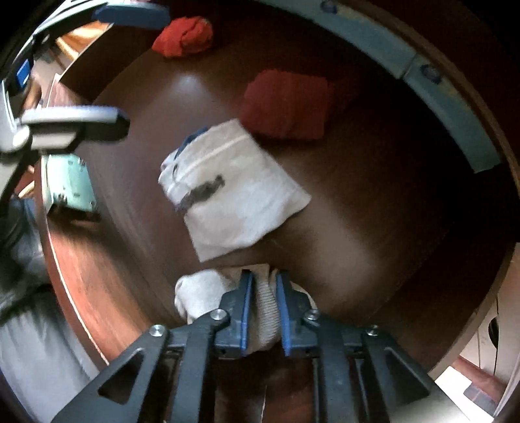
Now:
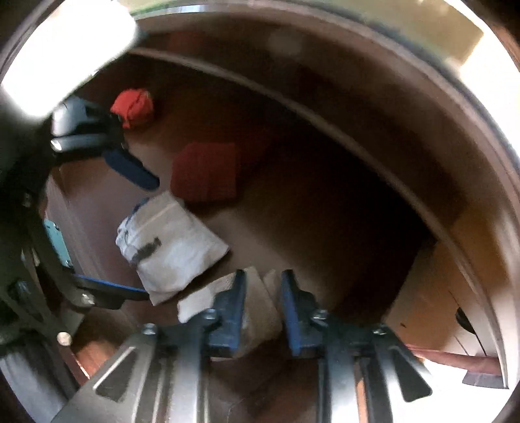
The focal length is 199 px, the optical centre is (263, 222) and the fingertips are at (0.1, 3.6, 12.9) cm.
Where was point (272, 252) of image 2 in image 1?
[351, 213]
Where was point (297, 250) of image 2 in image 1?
[378, 214]
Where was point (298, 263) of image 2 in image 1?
[377, 233]
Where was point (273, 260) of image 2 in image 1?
[350, 225]
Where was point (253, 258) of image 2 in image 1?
[329, 218]
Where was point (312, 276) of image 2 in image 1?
[383, 255]
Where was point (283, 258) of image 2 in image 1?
[362, 223]
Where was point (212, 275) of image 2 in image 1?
[281, 234]
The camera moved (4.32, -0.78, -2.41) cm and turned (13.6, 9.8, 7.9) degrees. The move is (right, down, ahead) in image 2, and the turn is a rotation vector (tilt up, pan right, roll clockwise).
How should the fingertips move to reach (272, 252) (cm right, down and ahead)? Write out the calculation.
In image 1: (351, 213)
Lens distortion: too large to triangulate
Estimated depth: about 17.4 cm
Right of the camera = (x - centre x) * depth / focal length = (272 - 263) * 17.4 / 199 = 0.8 cm
Down from the camera = (y - centre y) * depth / focal length = (252 - 222) * 17.4 / 199 = 2.6 cm
Offset = (right, down, depth) - fingertips = (0.8, 2.6, 17.4) - (0.1, 3.6, 12.9) = (0.7, -1.0, 4.5) cm
Between the fingers? no
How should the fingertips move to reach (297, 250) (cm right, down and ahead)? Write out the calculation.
In image 1: (378, 214)
Lens distortion: too large to triangulate
Estimated depth: about 17.7 cm
Right of the camera = (x - centre x) * depth / focal length = (297 - 263) * 17.7 / 199 = 3.0 cm
Down from the camera = (y - centre y) * depth / focal length = (250 - 222) * 17.7 / 199 = 2.5 cm
Offset = (right, down, depth) - fingertips = (3.0, 2.5, 17.7) - (0.1, 3.6, 12.9) = (2.9, -1.1, 4.8) cm
Between the fingers? no
